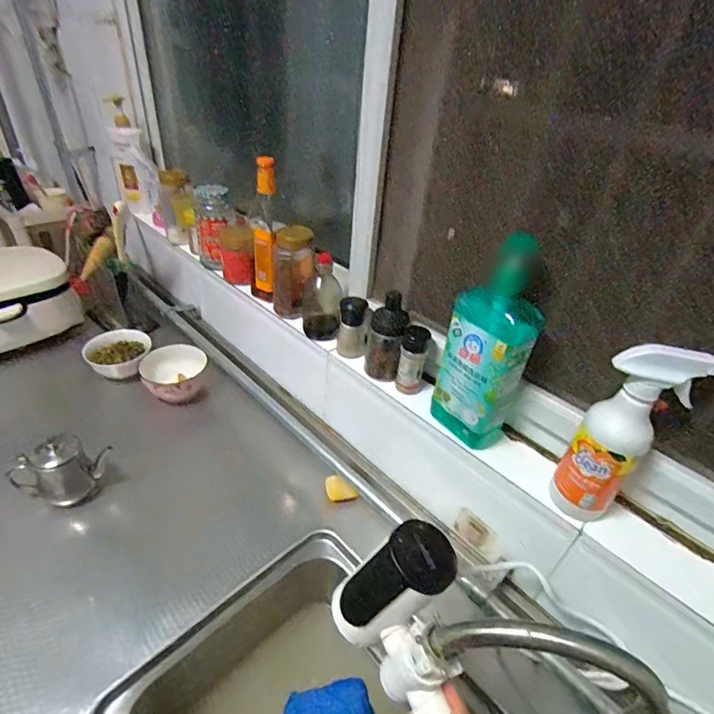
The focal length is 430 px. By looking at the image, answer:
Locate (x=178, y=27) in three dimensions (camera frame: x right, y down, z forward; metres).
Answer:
(-0.428, -0.790, 1.032)

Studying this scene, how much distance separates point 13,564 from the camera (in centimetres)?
82.1

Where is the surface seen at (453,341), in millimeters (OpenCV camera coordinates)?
(121, -20, 540)

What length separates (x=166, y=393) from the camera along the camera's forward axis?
2.876ft

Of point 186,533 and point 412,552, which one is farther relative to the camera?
point 186,533

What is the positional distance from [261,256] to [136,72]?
2.587 feet

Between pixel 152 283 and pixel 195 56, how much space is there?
59.7 centimetres

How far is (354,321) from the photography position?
699 millimetres

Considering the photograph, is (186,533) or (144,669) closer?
(144,669)

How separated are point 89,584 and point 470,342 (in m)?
0.903

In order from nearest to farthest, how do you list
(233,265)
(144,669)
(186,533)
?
(144,669)
(233,265)
(186,533)

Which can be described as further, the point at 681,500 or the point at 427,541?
the point at 681,500

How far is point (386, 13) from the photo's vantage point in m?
0.512

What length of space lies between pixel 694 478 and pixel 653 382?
149mm

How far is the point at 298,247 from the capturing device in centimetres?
73.5

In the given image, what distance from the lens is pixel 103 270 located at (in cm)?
98.3

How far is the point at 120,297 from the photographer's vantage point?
104.8 centimetres

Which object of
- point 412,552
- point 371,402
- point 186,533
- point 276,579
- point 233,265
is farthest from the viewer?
point 186,533

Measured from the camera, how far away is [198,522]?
0.947 metres

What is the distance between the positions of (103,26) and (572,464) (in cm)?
133.7

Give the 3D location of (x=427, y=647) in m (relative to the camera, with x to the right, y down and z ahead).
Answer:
(0.055, 0.228, 0.337)

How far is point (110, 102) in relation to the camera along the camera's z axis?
1042 mm

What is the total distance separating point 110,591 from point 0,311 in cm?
62.7
